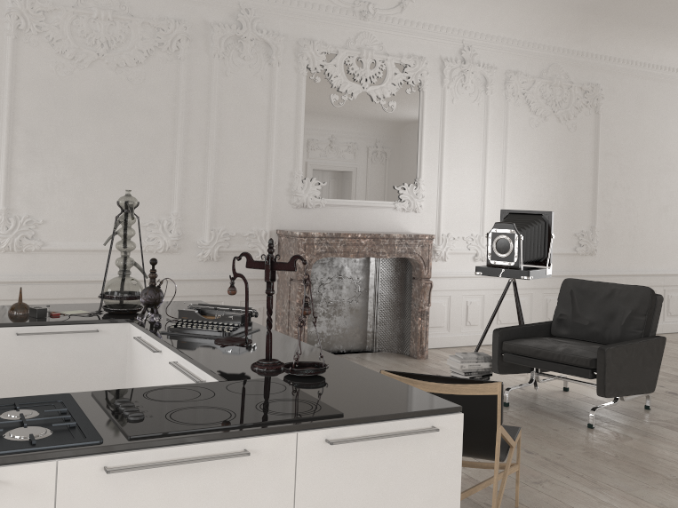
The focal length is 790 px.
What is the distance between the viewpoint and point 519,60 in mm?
8799

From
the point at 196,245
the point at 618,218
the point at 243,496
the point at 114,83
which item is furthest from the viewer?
the point at 618,218

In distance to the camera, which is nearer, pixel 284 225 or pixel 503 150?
pixel 284 225

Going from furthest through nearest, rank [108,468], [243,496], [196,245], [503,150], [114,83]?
[503,150], [196,245], [114,83], [243,496], [108,468]

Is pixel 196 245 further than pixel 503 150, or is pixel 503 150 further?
pixel 503 150

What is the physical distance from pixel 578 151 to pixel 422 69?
2409mm

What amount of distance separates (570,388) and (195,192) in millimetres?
3734

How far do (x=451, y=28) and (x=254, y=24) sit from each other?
2.30 m

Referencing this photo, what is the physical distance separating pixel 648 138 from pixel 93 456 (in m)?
9.29

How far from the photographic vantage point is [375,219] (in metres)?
8.07

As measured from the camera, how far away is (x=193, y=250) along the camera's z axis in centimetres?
720

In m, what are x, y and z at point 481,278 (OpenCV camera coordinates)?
(1.58, 0.27, 8.73)

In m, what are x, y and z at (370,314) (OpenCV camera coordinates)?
(0.32, 0.63, 8.24)

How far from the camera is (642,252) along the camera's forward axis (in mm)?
9924

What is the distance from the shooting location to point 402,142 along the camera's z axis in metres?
8.15

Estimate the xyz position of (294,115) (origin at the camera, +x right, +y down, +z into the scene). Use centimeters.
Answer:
(-43, -135, 756)

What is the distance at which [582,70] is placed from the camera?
30.4 feet

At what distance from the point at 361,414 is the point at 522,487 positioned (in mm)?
2358

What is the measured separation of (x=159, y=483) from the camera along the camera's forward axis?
2077 millimetres

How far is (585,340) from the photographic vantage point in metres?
6.33

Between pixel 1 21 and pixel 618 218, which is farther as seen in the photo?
pixel 618 218

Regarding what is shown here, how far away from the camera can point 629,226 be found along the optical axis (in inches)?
386

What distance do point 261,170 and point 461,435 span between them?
523 cm
